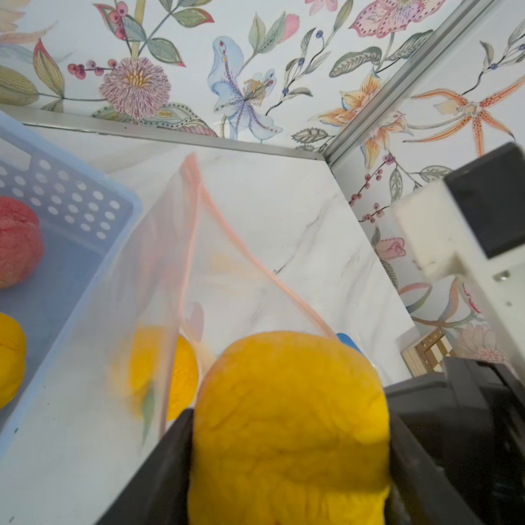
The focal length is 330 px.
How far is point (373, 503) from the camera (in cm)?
7.9
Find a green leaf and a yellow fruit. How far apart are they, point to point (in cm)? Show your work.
Green leaf: at (352, 60), depth ≈ 59.3 cm
Yellow fruit: at (290, 463), depth ≈ 7.7 cm
Gap in the image plane ≈ 37.5 cm
Depth gap = 59.3 − 7.7 = 51.6 cm
Straight-line distance = √(gap in the image plane² + depth gap²) = √(37.5² + 51.6²) = 63.8 cm
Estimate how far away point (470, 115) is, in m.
0.612
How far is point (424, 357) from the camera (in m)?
0.546
